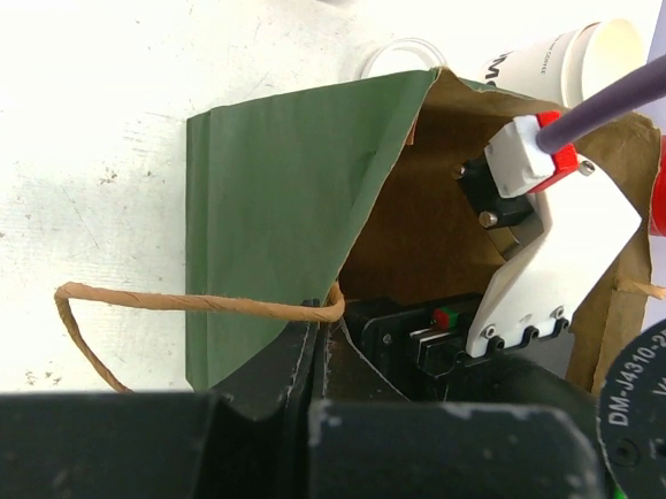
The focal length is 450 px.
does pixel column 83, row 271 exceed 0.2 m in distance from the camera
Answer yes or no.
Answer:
Yes
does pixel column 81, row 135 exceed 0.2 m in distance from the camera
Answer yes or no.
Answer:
Yes
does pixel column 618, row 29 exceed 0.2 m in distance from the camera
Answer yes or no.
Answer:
Yes
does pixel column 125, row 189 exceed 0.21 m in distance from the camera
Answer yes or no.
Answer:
Yes
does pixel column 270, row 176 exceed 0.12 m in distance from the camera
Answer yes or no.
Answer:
Yes
